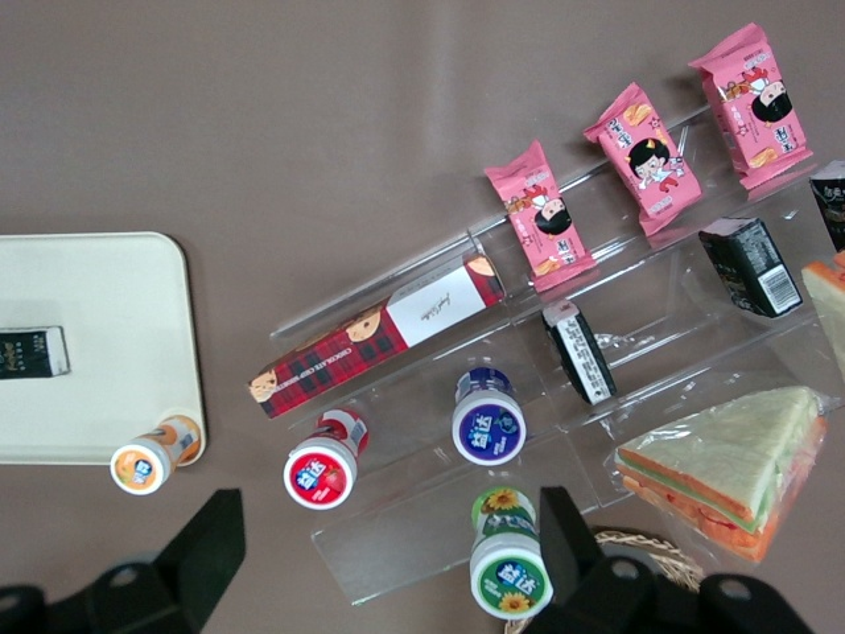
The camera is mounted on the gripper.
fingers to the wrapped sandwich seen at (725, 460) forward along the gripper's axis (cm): 16.0
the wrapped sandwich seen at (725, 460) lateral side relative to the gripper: right
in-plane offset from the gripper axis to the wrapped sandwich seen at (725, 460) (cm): 19.8 right and 5.8 down
